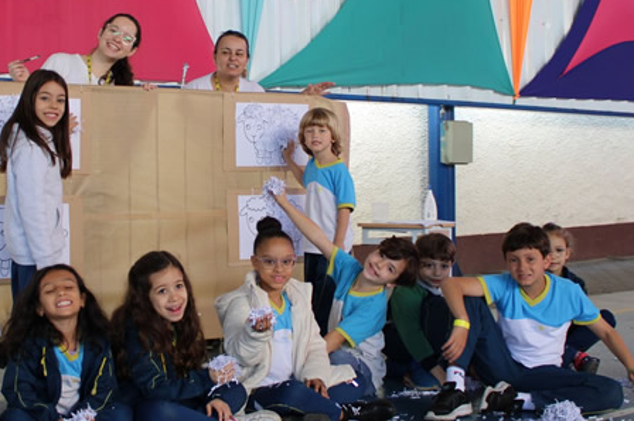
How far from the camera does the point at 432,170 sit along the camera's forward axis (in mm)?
9150

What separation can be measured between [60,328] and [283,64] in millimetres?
4858

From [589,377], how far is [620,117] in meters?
7.93

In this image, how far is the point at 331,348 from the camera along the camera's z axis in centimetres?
427

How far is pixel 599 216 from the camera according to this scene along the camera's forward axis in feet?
36.3

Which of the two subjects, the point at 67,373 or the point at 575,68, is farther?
the point at 575,68

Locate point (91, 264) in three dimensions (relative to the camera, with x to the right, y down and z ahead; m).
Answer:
(-1.29, 0.31, 4.75)

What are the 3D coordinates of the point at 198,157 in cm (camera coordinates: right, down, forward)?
(-72, -32, 505)

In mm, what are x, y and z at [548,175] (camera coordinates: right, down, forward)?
(2912, -436, 10464)

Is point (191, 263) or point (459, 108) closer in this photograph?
point (191, 263)

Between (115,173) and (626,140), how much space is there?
8.41 metres

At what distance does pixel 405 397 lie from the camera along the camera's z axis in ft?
14.4

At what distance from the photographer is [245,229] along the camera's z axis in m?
5.09

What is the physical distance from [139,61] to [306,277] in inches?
115

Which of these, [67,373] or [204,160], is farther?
[204,160]

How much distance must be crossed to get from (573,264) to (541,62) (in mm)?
2530

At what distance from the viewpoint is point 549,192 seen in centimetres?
1049

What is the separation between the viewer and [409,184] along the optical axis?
9057mm

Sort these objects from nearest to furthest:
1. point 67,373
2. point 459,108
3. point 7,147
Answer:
point 67,373 < point 7,147 < point 459,108

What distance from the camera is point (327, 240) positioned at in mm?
4772

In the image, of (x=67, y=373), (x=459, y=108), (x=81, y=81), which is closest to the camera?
(x=67, y=373)

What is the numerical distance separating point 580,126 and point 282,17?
186 inches

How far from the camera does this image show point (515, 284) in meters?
4.18
